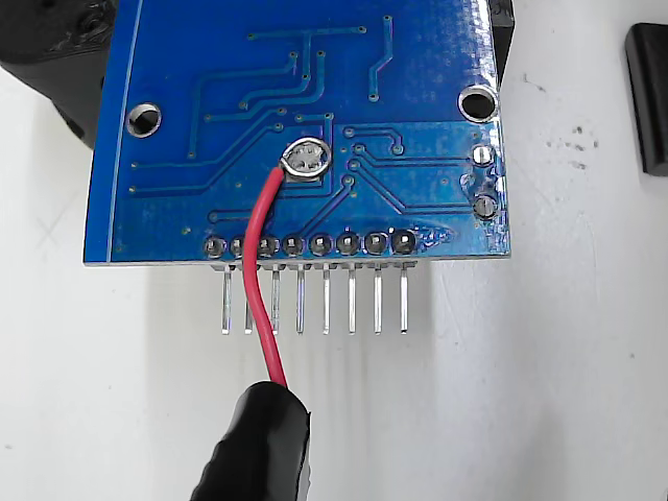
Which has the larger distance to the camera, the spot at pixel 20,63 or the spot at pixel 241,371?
spot at pixel 241,371
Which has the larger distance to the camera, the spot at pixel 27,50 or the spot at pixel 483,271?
spot at pixel 483,271
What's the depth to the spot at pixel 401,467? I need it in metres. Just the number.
0.198
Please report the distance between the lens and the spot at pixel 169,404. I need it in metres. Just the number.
0.207
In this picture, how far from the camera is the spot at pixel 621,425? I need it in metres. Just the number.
0.195
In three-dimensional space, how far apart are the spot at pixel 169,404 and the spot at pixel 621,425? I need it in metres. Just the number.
0.136
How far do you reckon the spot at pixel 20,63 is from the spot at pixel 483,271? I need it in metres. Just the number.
0.144
